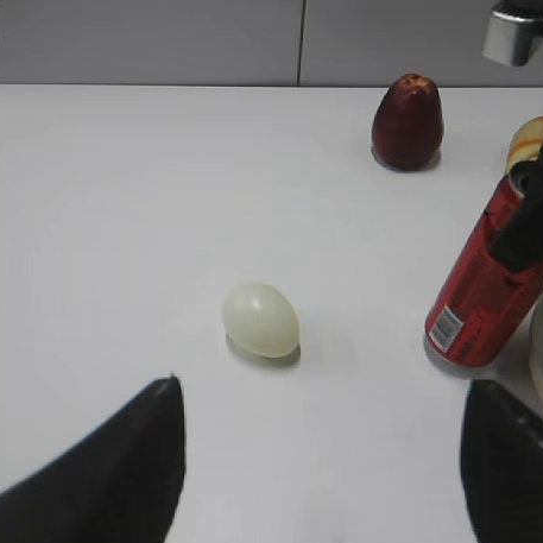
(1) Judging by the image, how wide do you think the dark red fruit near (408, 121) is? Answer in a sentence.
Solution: The breadth of the dark red fruit near (408, 121) is about 6.4 centimetres.
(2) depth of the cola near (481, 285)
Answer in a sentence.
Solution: From the lens, the cola near (481, 285) is about 33.8 centimetres away.
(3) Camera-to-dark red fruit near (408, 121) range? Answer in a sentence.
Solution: The distance between the camera and the dark red fruit near (408, 121) comes out to 51.6 centimetres.
